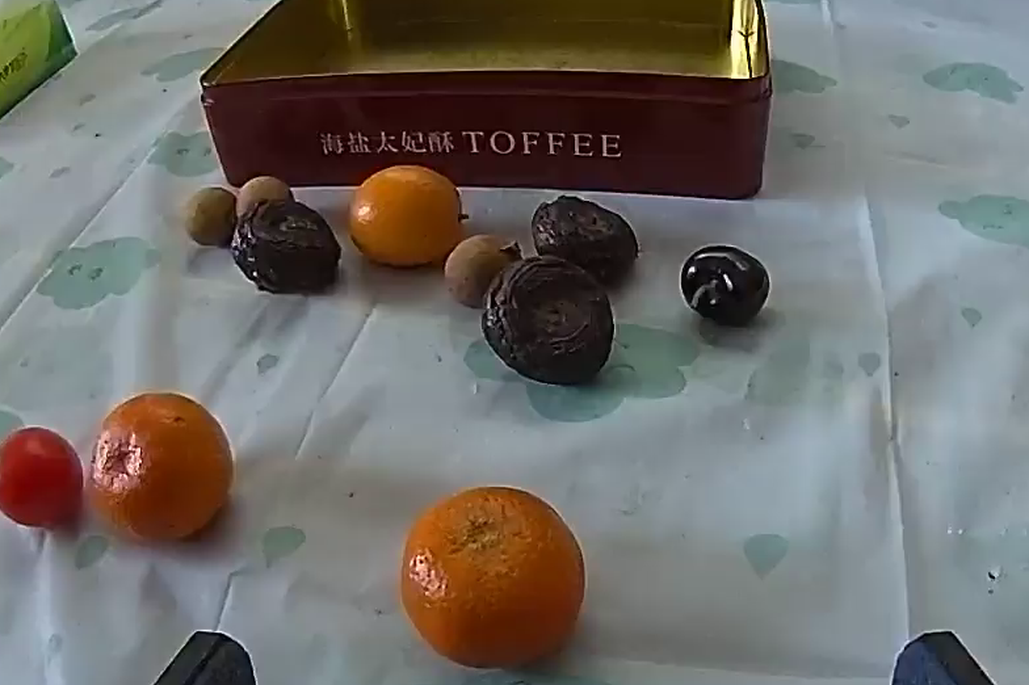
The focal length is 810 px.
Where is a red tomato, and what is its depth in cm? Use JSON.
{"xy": [36, 477], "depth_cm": 19.8}
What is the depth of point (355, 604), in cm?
19.5
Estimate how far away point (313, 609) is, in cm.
19.4
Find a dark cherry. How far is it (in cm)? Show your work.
Pixel: (721, 282)
Edges: (683, 264), (764, 304)
Apparent span = √((764 - 683)² + (304 - 264)²) = 90 px
Real span ≈ 2.8 cm
Distance from the camera = focal length · real span / apparent span = 810 · 2.8 / 90 = 25.2 cm
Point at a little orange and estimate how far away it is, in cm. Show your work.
Pixel: (495, 572)
Edges: (399, 577), (584, 577)
Apparent span = 584 - 399 = 185 px
Real span ≈ 4.1 cm
Distance from the camera = focal length · real span / apparent span = 810 · 4.1 / 185 = 18.0 cm
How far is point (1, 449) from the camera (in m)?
0.20
